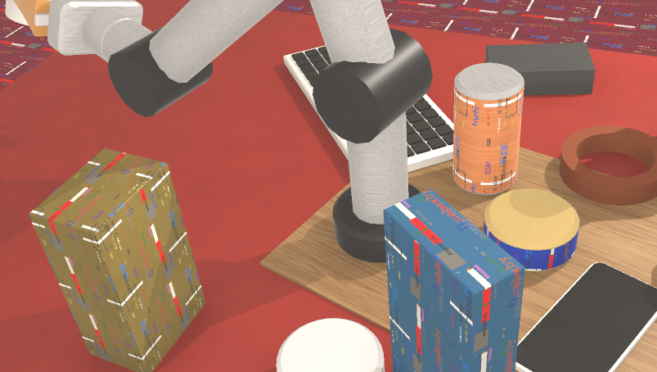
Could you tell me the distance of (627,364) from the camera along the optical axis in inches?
23.39

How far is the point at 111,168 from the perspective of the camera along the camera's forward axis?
591mm

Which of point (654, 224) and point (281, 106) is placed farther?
point (281, 106)

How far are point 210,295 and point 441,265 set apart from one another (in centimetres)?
31.5

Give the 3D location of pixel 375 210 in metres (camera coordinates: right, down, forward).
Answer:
(0.043, 0.022, 0.689)

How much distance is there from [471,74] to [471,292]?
0.351 metres

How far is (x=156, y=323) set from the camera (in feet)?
2.047

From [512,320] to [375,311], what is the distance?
0.707 ft

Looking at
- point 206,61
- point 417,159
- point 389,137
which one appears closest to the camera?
point 389,137

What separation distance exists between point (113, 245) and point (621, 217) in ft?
1.566

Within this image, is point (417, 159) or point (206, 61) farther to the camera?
point (417, 159)

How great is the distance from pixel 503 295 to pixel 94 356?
38.4 cm

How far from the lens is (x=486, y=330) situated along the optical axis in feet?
1.474

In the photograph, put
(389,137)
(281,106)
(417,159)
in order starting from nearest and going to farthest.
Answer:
(389,137) → (417,159) → (281,106)

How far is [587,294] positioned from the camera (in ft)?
2.112

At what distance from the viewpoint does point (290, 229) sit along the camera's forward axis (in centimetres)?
76.2

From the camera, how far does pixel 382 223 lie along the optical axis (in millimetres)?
697

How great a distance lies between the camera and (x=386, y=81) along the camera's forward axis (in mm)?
599

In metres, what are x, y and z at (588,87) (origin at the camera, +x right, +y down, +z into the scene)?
(0.313, -0.119, 0.901)

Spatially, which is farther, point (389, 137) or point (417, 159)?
point (417, 159)

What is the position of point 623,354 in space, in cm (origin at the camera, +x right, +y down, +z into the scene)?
(23.2, 13.3, 59.2)

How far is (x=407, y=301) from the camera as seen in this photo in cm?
51.0

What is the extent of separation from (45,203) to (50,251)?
4.0cm
